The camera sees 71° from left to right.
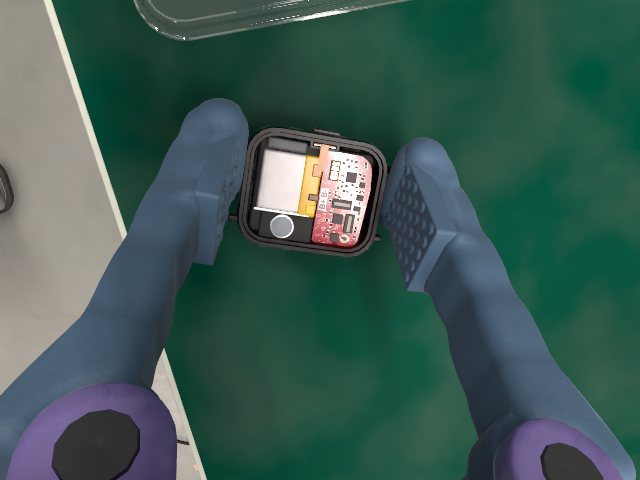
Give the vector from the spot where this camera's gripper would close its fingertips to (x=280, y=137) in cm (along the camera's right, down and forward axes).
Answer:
(-1.2, -0.9, 0.3)

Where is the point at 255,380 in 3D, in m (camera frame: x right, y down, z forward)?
(-0.025, 0.055, 0.173)

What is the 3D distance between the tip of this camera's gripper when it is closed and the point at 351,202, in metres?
0.015

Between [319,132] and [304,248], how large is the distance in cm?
3.5

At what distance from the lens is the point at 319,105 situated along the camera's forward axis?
0.149 meters

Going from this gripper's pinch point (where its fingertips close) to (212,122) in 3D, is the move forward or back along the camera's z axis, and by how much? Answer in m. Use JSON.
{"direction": "back", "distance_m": 0.021}

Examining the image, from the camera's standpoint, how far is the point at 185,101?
0.144 meters

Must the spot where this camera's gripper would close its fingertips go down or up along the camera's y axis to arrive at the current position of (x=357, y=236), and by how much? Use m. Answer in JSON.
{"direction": "down", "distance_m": 0.021}

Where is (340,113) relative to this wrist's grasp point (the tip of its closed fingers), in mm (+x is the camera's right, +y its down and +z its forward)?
(8, -20, 17)

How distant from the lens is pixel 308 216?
0.450 ft

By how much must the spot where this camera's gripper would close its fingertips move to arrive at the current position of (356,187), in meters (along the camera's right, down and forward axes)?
(0.012, 0.006, 0.004)

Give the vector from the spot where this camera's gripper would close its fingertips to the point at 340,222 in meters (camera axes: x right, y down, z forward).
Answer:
(0.007, 0.017, 0.005)

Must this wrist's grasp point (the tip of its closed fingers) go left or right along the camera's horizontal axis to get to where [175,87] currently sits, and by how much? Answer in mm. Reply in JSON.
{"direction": "left", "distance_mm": 45}

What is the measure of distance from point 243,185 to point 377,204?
0.041 meters

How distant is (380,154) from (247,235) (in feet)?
0.153

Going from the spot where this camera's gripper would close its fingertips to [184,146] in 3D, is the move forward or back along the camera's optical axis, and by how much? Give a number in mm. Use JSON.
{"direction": "back", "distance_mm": 26}

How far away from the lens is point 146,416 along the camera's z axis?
57 millimetres

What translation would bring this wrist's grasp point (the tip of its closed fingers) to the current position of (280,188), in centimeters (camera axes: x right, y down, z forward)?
(-1.1, 0.7, 0.0)

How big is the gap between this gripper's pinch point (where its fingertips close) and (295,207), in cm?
1.4

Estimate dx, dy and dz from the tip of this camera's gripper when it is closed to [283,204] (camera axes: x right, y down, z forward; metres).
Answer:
(-0.010, 0.012, 0.001)
